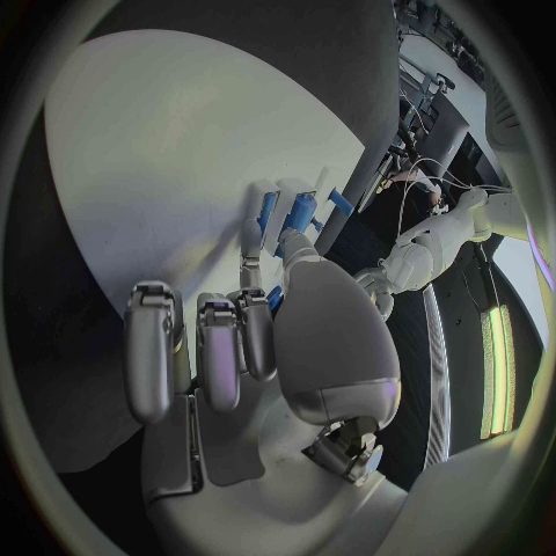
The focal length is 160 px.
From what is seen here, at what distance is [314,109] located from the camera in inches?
3.80

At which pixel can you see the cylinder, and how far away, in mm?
[305,211], 132 mm

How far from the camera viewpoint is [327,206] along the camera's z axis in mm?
255

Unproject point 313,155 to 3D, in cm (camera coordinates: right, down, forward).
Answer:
(4.0, -9.9, 13.8)

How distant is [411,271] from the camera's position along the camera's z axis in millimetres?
253

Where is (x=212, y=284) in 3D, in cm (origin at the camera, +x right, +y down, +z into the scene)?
(-6.0, 0.5, 14.5)

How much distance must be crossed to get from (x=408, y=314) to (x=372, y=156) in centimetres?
214.5

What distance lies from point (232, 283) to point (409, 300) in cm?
270.4

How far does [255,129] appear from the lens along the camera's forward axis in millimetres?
77

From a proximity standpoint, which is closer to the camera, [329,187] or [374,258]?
[329,187]

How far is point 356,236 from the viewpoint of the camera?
1.978 m

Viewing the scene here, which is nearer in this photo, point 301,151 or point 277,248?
point 301,151

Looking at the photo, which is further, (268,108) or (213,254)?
(213,254)

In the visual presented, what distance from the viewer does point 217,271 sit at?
0.139 metres

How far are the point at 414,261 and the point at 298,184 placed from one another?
298mm

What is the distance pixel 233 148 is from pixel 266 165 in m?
0.034

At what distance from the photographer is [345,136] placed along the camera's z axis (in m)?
0.157

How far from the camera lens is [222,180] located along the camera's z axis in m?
0.085
